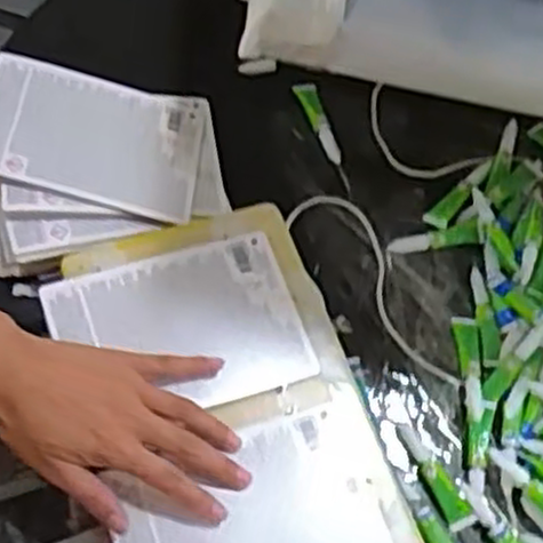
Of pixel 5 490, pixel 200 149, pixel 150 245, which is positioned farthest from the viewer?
pixel 200 149

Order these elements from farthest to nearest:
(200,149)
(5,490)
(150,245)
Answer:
(200,149) > (150,245) > (5,490)

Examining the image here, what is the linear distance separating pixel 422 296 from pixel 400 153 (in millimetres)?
129

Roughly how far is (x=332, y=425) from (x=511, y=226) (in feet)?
0.783

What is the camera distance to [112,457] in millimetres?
505

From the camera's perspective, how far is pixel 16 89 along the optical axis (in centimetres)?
64.6

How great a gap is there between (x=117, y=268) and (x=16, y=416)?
140 millimetres

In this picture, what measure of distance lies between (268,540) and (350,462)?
75 millimetres

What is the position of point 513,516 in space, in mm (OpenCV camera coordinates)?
(168, 170, 610)

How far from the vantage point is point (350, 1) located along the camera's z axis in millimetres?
576

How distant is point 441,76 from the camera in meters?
0.602

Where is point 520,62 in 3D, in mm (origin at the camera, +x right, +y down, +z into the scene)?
(166, -140, 592)

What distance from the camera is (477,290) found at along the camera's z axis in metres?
0.678

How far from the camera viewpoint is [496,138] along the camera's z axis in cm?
74.7

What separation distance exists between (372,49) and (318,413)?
0.248 m

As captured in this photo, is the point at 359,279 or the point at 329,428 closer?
the point at 329,428

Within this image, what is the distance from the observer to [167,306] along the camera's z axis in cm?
59.4

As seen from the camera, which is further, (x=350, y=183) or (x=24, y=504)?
(x=350, y=183)

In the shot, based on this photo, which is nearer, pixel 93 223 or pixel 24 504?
pixel 24 504

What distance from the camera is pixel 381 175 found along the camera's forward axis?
719 mm

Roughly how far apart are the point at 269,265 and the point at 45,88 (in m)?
0.223

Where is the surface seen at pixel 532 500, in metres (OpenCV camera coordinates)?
(0.181, 0.159, 0.612)

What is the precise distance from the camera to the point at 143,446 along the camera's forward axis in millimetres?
518
